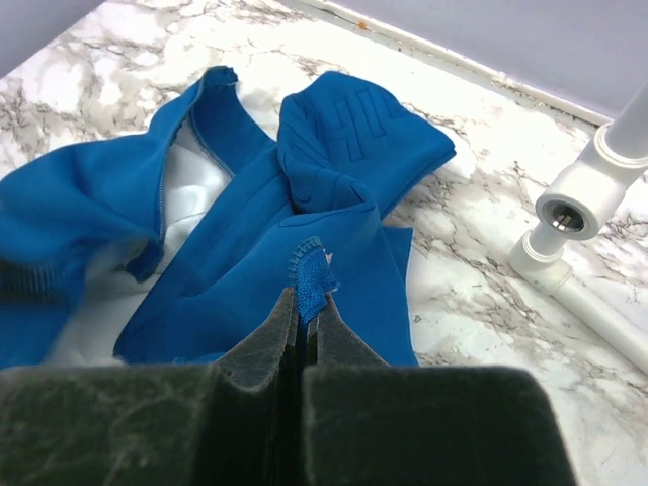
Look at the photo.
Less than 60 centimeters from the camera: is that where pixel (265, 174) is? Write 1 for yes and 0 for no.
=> 1
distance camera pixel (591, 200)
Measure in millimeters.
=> Pixel (591, 200) sits about 221 millimeters away.
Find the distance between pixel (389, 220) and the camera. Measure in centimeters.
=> Close to 40.7 centimeters.
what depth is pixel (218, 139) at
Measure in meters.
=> Maybe 0.426 meters.
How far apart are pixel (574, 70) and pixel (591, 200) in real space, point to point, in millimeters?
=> That's roughly 302 millimeters.
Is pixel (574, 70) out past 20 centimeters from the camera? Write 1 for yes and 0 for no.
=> 1
